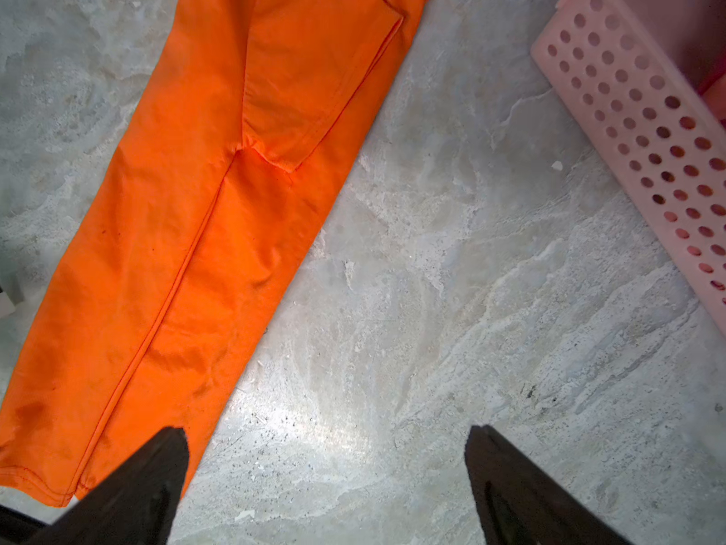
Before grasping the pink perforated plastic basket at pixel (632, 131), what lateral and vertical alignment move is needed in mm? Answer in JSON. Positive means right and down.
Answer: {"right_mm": 206, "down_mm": -74}
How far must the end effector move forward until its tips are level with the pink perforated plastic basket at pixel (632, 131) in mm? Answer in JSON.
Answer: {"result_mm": 159}
